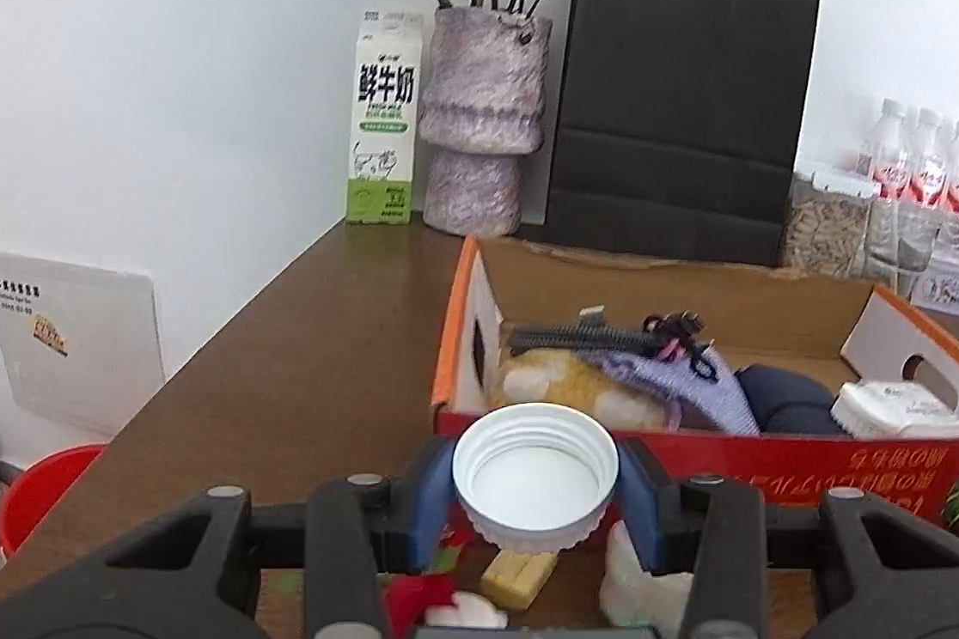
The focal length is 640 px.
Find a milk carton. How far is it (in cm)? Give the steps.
Location: (384, 122)
Edges: (350, 116), (416, 121)
Apparent size = √((416 - 350)² + (121 - 116)²) = 66 px
Physical size ≈ 7.1 cm
Distance = focal length × physical size / apparent size = 640 × 7.1 / 66 = 68.8 cm
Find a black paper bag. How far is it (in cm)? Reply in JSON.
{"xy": [680, 106], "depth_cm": 63.1}
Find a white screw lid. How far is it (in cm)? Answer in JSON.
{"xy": [534, 476], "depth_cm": 13.2}
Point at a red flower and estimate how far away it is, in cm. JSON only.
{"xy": [415, 594], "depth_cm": 20.5}
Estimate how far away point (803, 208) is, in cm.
66.1
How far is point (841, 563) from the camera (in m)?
0.07
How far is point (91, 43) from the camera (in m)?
0.71
